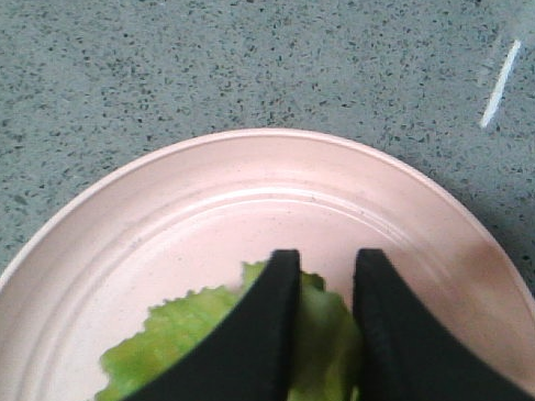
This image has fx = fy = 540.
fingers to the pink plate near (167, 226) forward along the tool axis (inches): 3.5
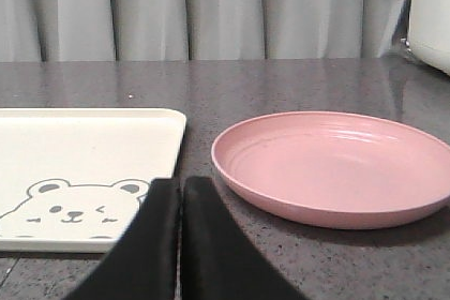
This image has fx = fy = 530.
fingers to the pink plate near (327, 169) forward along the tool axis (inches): 11.6
